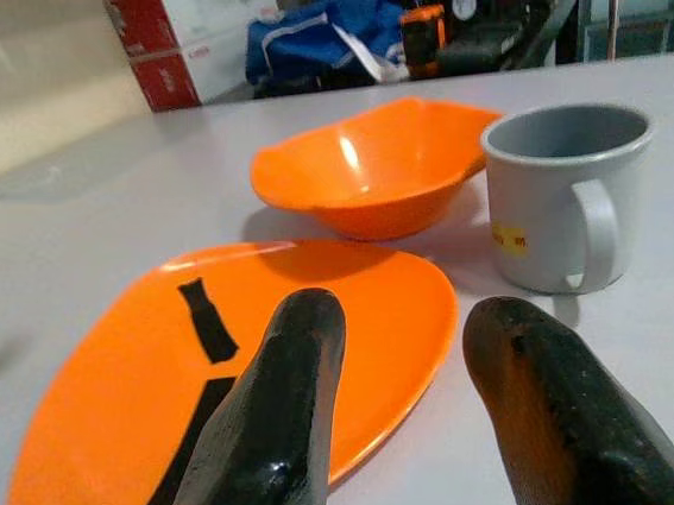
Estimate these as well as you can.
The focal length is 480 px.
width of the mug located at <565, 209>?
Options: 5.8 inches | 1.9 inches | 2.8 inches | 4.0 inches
2.8 inches
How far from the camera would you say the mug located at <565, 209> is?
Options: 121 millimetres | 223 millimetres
223 millimetres
